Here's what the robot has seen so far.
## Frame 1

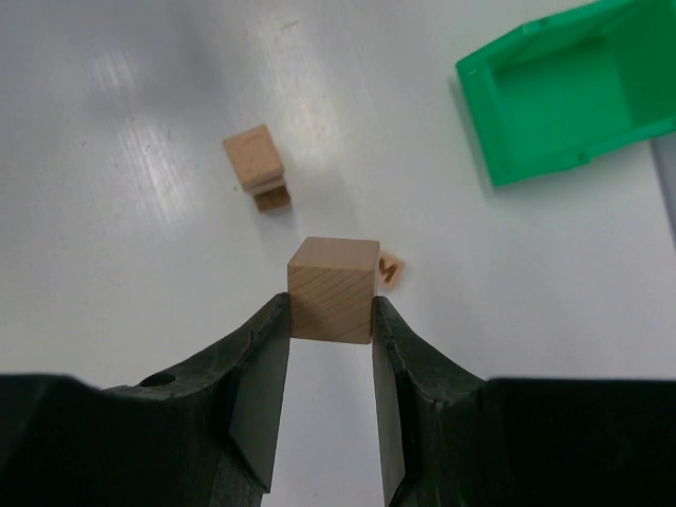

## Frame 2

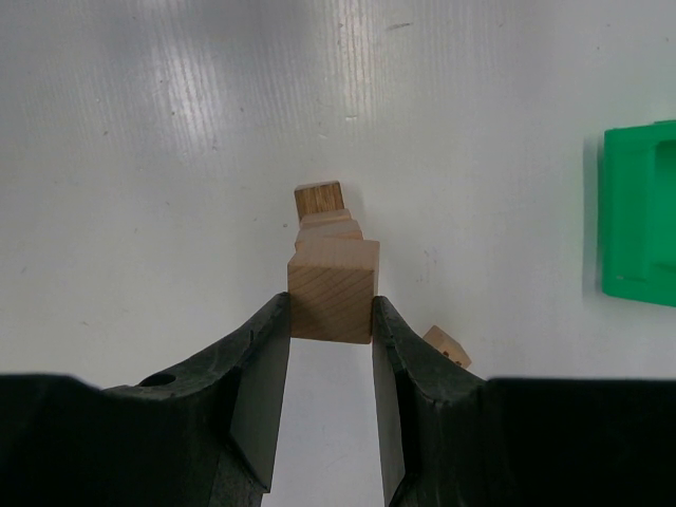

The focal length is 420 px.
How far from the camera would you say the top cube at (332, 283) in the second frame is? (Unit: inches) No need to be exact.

about 6 in

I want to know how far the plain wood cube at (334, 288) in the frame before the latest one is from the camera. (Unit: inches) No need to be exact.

about 6 in

